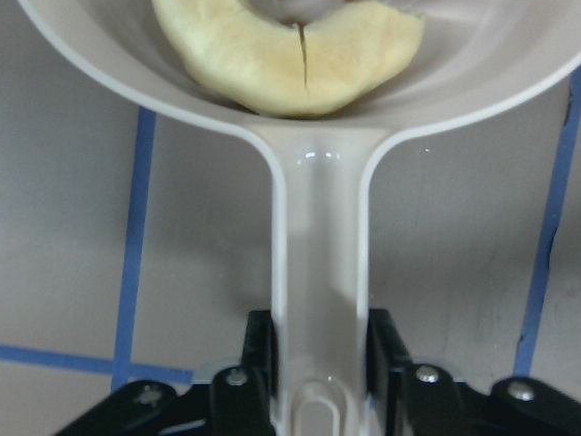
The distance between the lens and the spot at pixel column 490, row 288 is 284 millimeters.
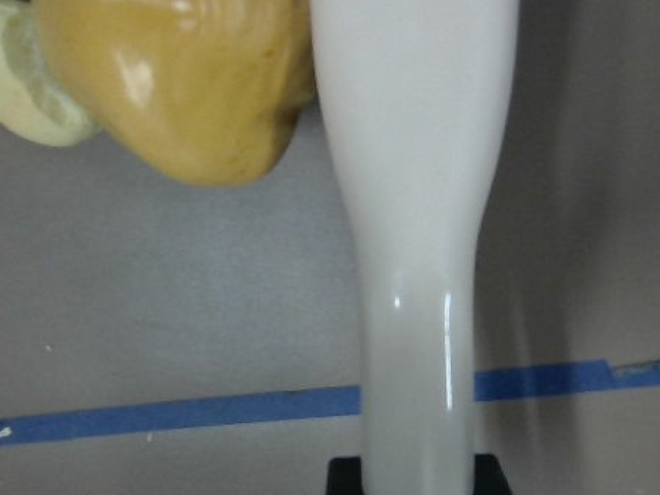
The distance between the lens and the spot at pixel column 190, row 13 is 124 millimeters.
